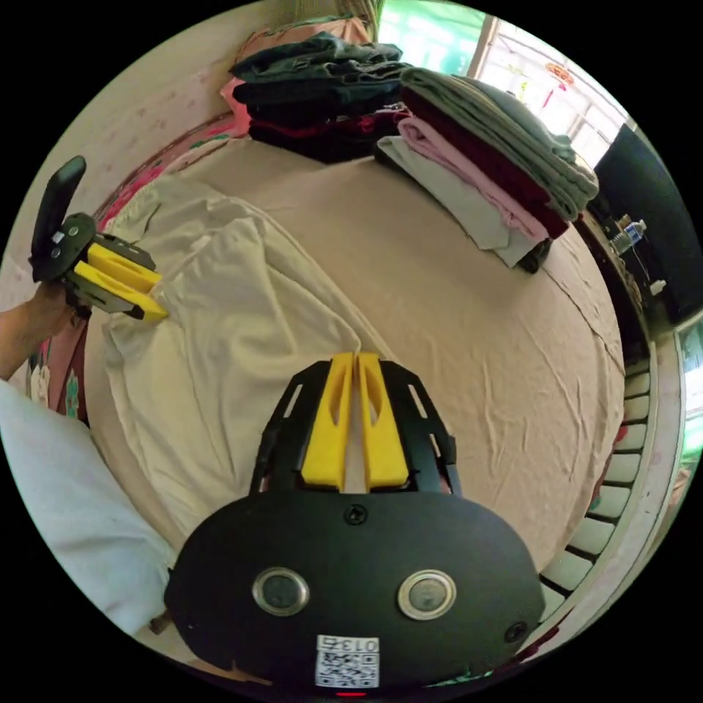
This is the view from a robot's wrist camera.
(1) Determine whether the spot at pixel (469, 467) is positioned farther from the camera than the spot at pixel (367, 208).
Solution: no
(2) How far back from the lens is the spot at pixel (505, 375)?
Solution: around 21.3 centimetres
(3) depth from camera for the spot at pixel (420, 284)
Solution: around 23.2 centimetres
(4) Please report the distance between the lens and the spot at pixel (500, 486).
Solution: around 18.1 centimetres
(5) 50 centimetres: is the spot at pixel (440, 329) farther than that from the camera?
Solution: no
(6) Can you tell how far the spot at pixel (512, 488) is from the camera?
Solution: around 18.0 centimetres
(7) What's the 3D distance the spot at pixel (500, 486) to the spot at pixel (367, 208)?
Solution: around 41.9 centimetres
